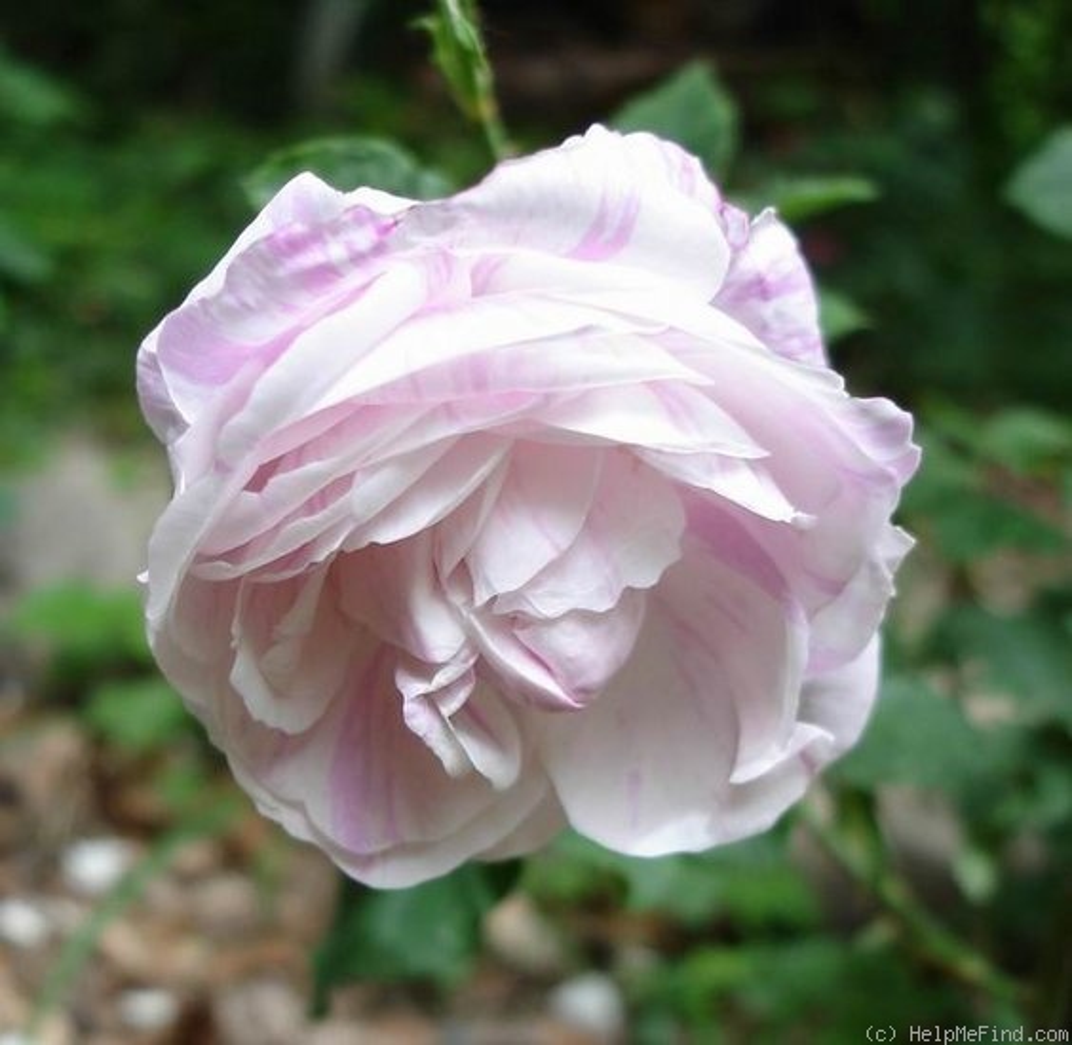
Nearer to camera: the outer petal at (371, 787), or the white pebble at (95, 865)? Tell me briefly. Looks like the outer petal.
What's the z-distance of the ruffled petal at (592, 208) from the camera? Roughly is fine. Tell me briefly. Depth: 22 centimeters.
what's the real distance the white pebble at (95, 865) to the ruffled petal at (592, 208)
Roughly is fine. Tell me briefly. 37 centimeters
